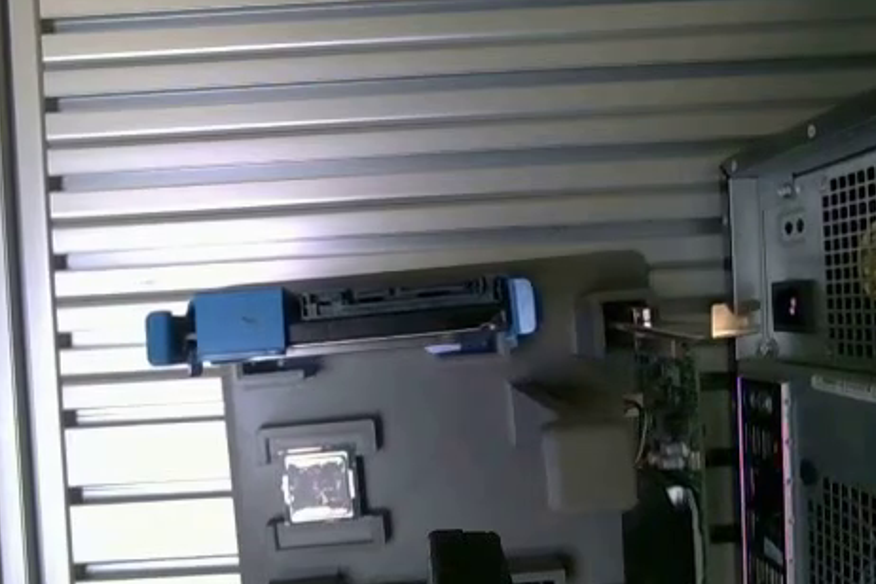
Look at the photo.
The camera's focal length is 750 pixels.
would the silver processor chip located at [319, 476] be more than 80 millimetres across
No
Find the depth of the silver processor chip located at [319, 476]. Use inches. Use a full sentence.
The distance from the camera to the silver processor chip located at [319, 476] is 14.2 inches.
